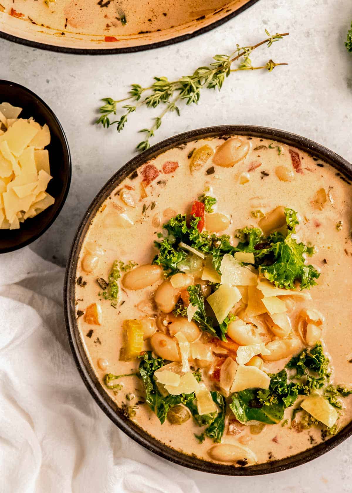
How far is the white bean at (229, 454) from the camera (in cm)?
48.3
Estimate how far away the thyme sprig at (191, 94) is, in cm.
50.5
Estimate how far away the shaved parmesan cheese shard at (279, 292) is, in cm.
47.1
